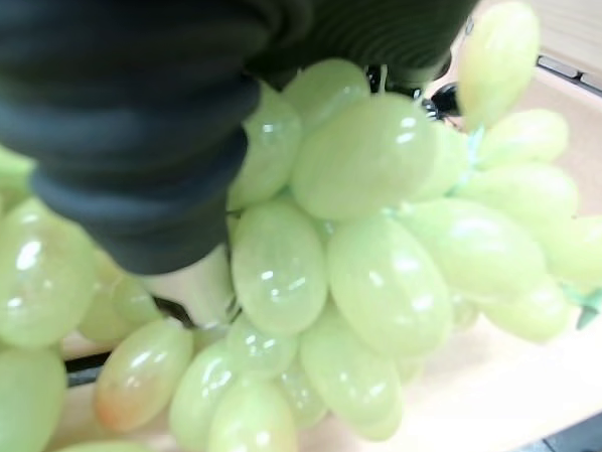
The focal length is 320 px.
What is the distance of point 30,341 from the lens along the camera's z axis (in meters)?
0.07

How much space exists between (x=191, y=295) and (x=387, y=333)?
0.05 meters

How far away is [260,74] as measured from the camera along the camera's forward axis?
0.258 ft

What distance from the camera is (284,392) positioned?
90mm

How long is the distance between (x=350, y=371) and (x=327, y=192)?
47mm

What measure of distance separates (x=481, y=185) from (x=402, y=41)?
6.6cm

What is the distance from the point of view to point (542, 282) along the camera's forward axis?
3.81 inches

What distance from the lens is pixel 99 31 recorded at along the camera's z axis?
37 mm

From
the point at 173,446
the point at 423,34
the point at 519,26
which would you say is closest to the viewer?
the point at 423,34

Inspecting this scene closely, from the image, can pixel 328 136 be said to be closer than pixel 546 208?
Yes

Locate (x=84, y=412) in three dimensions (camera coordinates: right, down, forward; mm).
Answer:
(-73, 63, 102)

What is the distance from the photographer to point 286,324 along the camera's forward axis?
76 millimetres

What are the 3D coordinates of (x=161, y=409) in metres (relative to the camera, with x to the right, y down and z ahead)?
(-0.047, 0.061, 0.103)

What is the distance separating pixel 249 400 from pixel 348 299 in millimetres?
38

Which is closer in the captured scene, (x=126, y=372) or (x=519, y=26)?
(x=126, y=372)

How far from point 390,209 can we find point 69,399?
12.0 centimetres

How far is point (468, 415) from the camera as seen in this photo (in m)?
0.11

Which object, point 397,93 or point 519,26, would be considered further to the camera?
point 519,26

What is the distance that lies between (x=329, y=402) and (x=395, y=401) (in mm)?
17

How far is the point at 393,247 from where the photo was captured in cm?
7.7

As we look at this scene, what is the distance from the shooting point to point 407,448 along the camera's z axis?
10.1 centimetres

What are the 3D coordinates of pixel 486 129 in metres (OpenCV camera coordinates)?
(0.077, -0.040, 0.138)

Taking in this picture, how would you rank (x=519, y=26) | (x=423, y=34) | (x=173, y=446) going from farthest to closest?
(x=519, y=26) → (x=173, y=446) → (x=423, y=34)
